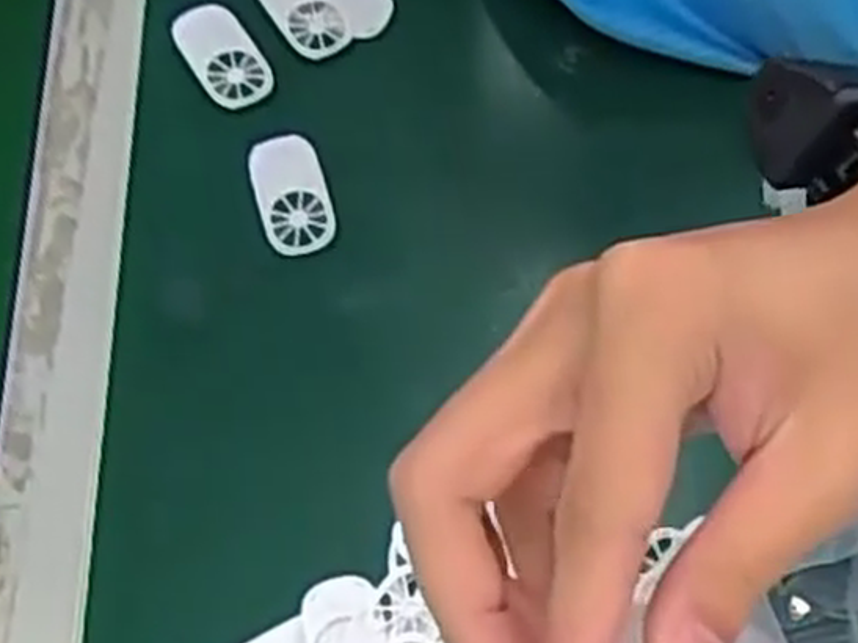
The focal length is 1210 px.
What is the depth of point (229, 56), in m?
0.539
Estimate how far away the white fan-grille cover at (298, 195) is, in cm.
51.6
